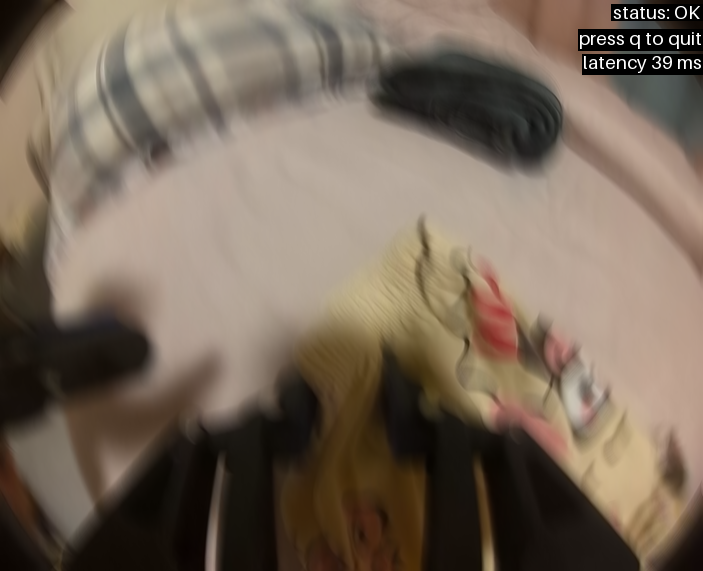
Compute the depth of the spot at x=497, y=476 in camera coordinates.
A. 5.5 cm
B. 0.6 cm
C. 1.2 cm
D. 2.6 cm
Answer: A.
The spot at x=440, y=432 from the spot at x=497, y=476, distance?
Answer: 2.4 cm
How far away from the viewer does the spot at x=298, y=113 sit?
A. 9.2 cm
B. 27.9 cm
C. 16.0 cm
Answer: B.
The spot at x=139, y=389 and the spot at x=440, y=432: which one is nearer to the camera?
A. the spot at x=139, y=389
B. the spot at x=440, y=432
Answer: B.
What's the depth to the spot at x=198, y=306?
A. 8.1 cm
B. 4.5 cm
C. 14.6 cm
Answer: C.
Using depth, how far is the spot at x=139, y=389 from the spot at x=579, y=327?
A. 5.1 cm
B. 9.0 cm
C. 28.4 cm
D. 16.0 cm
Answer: C.
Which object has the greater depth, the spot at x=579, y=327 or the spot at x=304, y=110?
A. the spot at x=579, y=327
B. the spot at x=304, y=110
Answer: B.
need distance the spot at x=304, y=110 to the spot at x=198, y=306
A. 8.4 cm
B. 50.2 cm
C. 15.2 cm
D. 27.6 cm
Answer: D.
